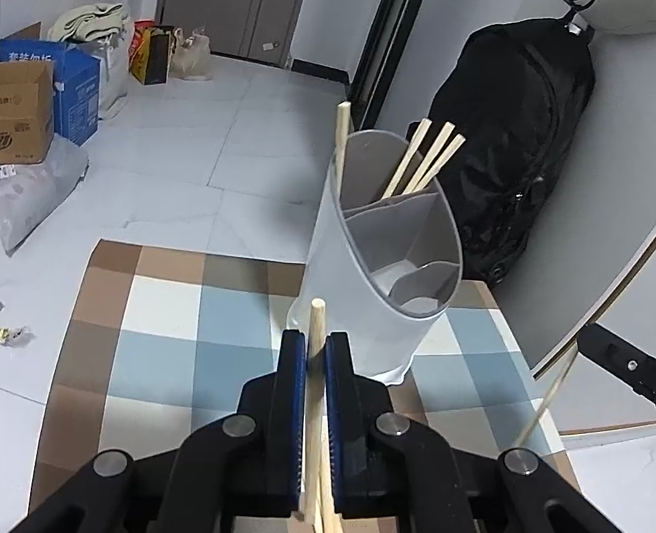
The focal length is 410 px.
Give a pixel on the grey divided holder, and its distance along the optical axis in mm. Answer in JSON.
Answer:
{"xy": [383, 257], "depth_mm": 320}

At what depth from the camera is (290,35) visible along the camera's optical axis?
2.173 m

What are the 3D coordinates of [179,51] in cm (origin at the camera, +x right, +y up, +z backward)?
(-70.1, 101.1, -167.0)

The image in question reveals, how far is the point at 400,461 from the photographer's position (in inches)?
2.63

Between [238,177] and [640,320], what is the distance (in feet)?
3.800

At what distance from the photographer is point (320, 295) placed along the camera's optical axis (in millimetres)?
284

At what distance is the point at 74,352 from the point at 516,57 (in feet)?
1.847

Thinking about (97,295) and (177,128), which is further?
(177,128)

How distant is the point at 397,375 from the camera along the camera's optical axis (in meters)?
0.328

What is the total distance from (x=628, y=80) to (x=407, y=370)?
1.448ft

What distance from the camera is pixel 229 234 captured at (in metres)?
1.070

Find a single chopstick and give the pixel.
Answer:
[316,391]

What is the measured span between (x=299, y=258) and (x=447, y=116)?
2.044ft

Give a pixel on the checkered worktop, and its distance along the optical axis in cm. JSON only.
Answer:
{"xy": [193, 317], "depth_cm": 33.4}

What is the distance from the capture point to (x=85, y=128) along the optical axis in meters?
1.127

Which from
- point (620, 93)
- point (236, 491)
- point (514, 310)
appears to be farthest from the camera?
point (514, 310)

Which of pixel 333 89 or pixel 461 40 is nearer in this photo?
pixel 461 40

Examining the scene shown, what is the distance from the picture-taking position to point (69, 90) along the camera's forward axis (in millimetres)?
952

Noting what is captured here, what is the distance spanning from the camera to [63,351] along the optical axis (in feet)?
0.867

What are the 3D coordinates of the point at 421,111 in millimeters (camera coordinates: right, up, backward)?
(272, 443, -1108)
